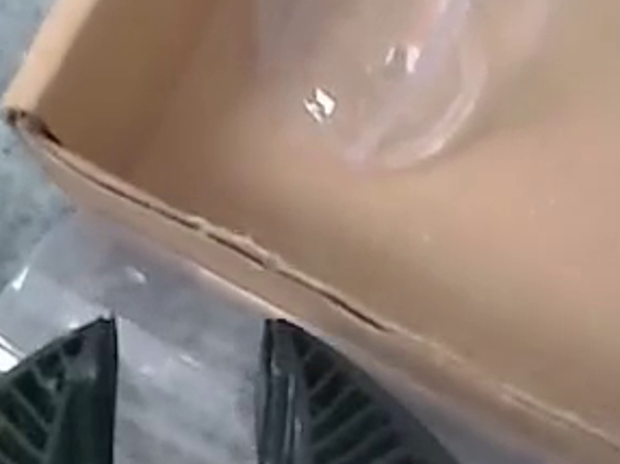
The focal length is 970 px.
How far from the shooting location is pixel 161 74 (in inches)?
6.79

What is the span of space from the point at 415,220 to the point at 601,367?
4.1cm

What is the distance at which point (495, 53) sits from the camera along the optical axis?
0.623ft

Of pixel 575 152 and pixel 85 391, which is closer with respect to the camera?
pixel 85 391

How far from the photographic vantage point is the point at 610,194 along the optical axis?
0.186m

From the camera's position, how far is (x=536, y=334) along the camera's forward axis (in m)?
0.179

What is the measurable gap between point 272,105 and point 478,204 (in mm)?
43

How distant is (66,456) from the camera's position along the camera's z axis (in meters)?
0.111

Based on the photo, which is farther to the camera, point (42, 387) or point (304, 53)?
point (304, 53)

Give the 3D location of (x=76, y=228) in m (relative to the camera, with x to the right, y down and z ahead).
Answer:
(-0.042, -0.001, 0.171)

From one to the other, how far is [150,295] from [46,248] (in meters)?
0.020

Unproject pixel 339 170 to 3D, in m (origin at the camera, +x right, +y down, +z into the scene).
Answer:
(0.005, -0.012, 0.183)

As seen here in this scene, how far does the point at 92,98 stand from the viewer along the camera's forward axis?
144 millimetres

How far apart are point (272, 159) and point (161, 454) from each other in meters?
0.057

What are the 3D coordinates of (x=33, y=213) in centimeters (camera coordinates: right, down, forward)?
(-4.9, -0.3, 17.1)

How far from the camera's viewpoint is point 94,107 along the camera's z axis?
0.147 meters

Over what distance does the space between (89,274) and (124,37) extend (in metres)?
0.045

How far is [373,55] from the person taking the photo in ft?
0.617

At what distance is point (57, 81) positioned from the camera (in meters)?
0.129

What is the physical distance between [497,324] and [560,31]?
0.192ft

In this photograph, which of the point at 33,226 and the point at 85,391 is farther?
the point at 33,226
